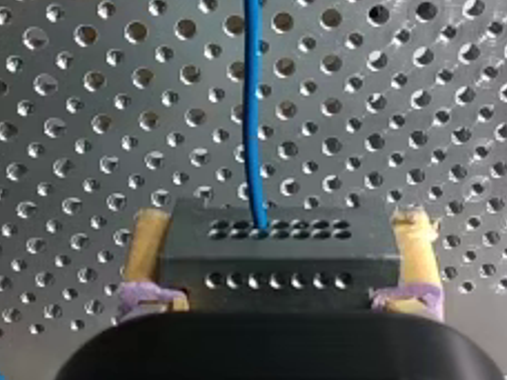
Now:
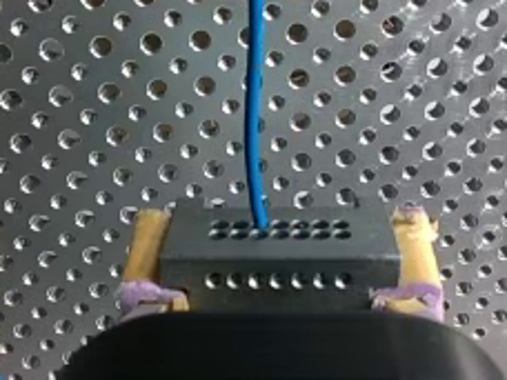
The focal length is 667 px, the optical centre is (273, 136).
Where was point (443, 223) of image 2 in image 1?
[431, 175]
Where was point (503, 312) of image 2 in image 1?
[491, 266]
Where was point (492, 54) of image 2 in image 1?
out of view
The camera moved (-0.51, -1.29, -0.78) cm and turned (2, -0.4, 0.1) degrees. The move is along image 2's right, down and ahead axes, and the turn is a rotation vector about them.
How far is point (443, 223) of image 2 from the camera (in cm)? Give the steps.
Same point in image 1: (431, 175)
Lens distortion: small
Without the rotation = (431, 175) rotated by (-2, 0.4, -0.1) degrees = (436, 198)
Parallax in y = 198 − 223 = -25 px
Pixels from centre = 198 − 136 = 62 px
Depth = (focal length × move down − pixels from centre × move ahead) / parallax = (667 × (-1.29) − 62 × (-0.78)) / (-25) = (-860.43 − (-48.36)) / (-25) = -812.07 / (-25) = 32.5 cm
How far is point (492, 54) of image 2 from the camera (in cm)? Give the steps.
Same point in image 1: out of view, so can't triangulate
Depth ≈ 28.6 cm
